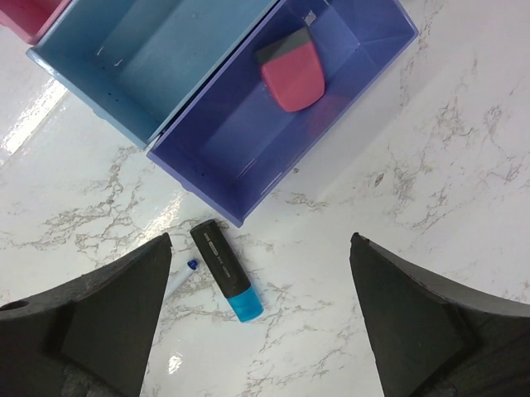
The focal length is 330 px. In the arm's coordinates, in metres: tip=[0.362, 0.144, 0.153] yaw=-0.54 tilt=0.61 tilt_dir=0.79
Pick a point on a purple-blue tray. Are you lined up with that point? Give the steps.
Purple-blue tray: pixel (248, 133)
Spot straight below the gripper: (236, 188)
Gap right in the picture: about 0.013 m
Gap up in the picture: about 0.040 m
Picture right, in the arm's axes = (cos(yaw), sin(yaw)) = (cos(-0.54), sin(-0.54)) = (0.858, -0.514)
Picture up, in the arm's axes = (-sin(yaw), cos(yaw)) = (0.514, 0.858)
Move = gap right * picture right + gap up * picture up = 0.013 * (0.858, -0.514) + 0.040 * (0.514, 0.858) = (0.032, 0.028) m
New position = tip + move = (0.362, 0.144) + (0.032, 0.028) = (0.394, 0.172) m
Length of the move = sqrt(0.032^2 + 0.028^2) = 0.043 m
Lined up (within 0.02 m)? 0.043 >= 0.02, so no
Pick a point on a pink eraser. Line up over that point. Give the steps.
Pink eraser: pixel (291, 70)
Spot straight below the gripper: (236, 188)
Gap right in the picture: about 0.042 m
Gap up in the picture: about 0.087 m
Picture right, in the arm's axes = (cos(yaw), sin(yaw)) = (cos(-0.54), sin(-0.54)) = (0.858, -0.514)
Picture up, in the arm's axes = (-sin(yaw), cos(yaw)) = (0.514, 0.858)
Move = gap right * picture right + gap up * picture up = 0.042 * (0.858, -0.514) + 0.087 * (0.514, 0.858) = (0.081, 0.053) m
New position = tip + move = (0.362, 0.144) + (0.081, 0.053) = (0.443, 0.197) m
Length of the move = sqrt(0.081^2 + 0.053^2) = 0.097 m
Already lined up (within 0.02 m)? 0.097 >= 0.02, so no
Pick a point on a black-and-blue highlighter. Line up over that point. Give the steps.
Black-and-blue highlighter: pixel (225, 269)
Spot straight below the gripper: (236, 188)
Gap right in the picture: about -0.010 m
Gap up in the picture: about -0.078 m
Picture right, in the arm's axes = (cos(yaw), sin(yaw)) = (cos(-0.54), sin(-0.54)) = (0.858, -0.514)
Picture up, in the arm's axes = (-sin(yaw), cos(yaw)) = (0.514, 0.858)
Move = gap right * picture right + gap up * picture up = -0.010 * (0.858, -0.514) + (-0.078) * (0.514, 0.858) = (-0.049, -0.062) m
New position = tip + move = (0.362, 0.144) + (-0.049, -0.062) = (0.313, 0.082) m
Length of the move = sqrt((-0.049)^2 + (-0.062)^2) = 0.079 m
Already lined up (within 0.02 m)? 0.079 >= 0.02, so no
